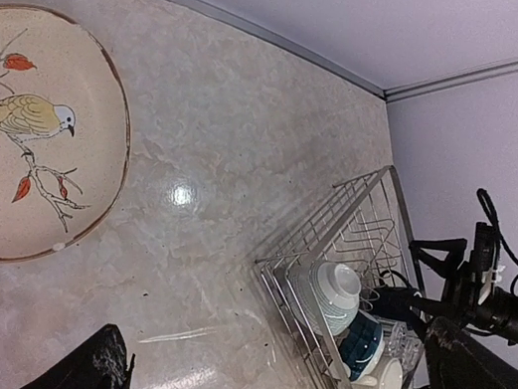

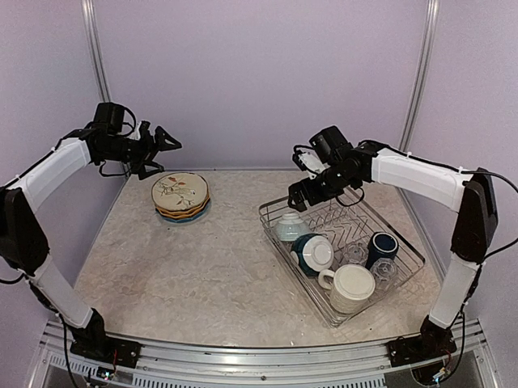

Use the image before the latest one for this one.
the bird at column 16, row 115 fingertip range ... 25.0 centimetres
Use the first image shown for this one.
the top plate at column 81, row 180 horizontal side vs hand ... left
